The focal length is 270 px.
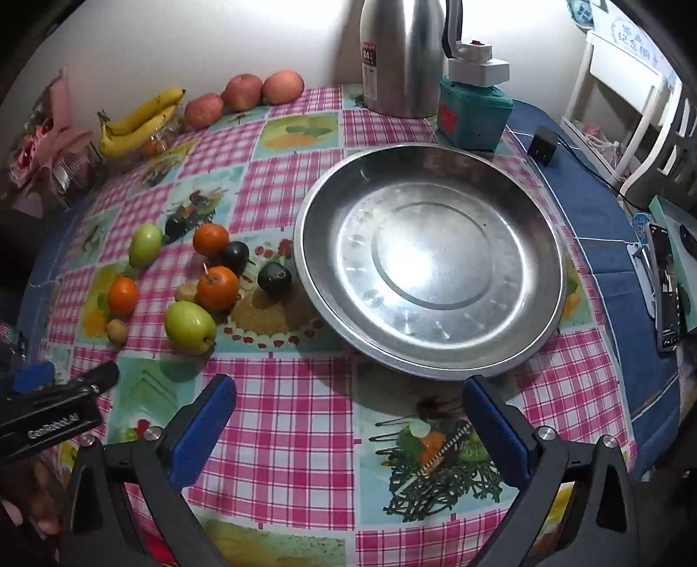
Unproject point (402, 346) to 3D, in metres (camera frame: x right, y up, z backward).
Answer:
(0.039, -0.033, -0.185)

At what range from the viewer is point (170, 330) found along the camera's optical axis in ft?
0.58

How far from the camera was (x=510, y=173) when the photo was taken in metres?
0.27

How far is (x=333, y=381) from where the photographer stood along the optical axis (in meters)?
0.18

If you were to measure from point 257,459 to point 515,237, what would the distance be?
0.29 metres

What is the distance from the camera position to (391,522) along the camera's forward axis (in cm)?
12.2

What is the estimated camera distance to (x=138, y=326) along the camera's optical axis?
21.5 cm

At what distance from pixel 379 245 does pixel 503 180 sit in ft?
0.50

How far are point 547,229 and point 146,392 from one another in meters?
0.40

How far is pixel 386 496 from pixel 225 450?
117mm

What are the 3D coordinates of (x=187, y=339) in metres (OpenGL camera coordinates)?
(-0.120, -0.030, -0.174)

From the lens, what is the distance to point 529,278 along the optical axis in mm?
200

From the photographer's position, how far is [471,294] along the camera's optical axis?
0.671 ft

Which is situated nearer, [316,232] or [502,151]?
[316,232]

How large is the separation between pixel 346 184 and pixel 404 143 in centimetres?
8.0

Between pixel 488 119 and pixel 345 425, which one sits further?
pixel 488 119

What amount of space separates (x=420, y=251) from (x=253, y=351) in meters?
0.16

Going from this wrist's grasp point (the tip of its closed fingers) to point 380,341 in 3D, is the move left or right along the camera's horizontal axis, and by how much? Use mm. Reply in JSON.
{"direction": "right", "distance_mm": 22}

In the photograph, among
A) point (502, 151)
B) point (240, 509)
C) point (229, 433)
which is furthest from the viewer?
point (502, 151)

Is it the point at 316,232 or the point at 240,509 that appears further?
the point at 316,232

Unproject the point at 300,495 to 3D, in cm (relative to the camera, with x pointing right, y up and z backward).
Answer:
(-3.0, -12.6, -13.8)

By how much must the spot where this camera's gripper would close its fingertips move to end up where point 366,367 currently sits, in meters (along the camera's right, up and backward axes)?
(0.012, -0.012, -0.057)

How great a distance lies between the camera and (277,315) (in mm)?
210

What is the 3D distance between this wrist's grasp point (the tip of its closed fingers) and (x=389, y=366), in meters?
0.04

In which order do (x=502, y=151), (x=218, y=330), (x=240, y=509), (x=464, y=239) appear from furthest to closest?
(x=502, y=151)
(x=464, y=239)
(x=218, y=330)
(x=240, y=509)

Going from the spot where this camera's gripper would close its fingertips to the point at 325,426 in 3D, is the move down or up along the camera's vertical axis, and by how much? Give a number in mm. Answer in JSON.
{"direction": "down", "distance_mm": 49}

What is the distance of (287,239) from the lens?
241mm
